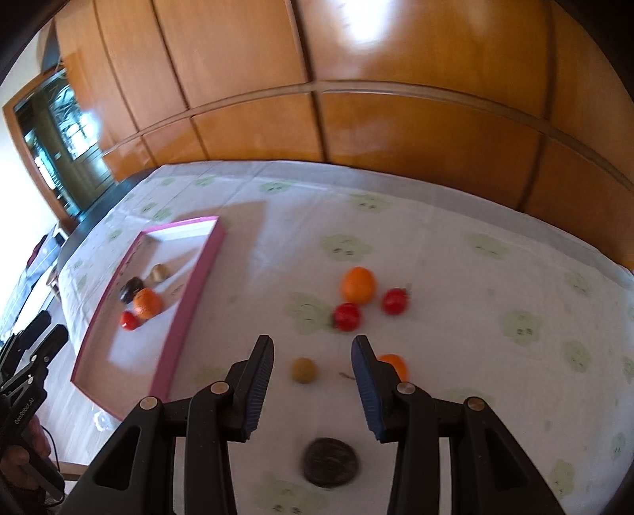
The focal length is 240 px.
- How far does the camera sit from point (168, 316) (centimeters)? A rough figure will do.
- 27 cm.
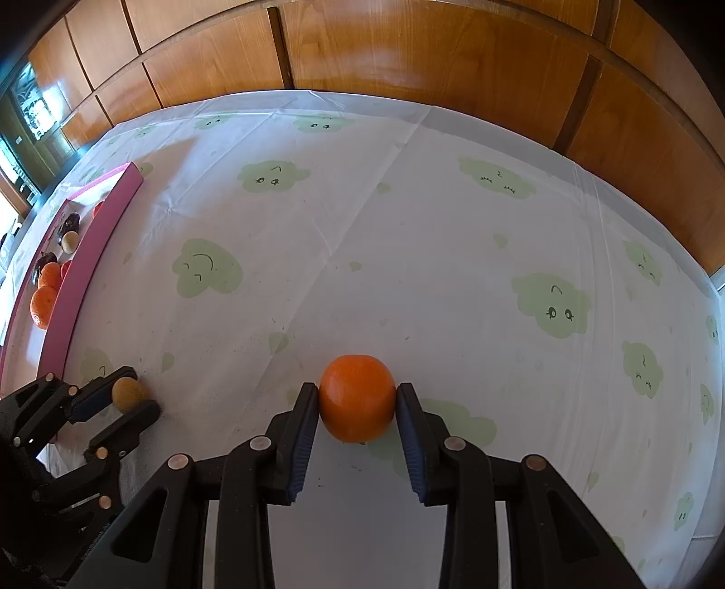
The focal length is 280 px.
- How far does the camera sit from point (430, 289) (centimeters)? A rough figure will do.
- 16 cm.
